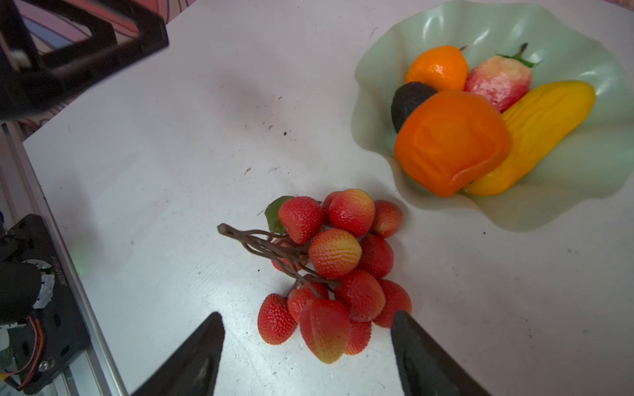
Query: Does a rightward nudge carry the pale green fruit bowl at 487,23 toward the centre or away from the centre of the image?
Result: Away from the centre
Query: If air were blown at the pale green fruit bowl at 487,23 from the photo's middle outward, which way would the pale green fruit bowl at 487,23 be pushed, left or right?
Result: Right
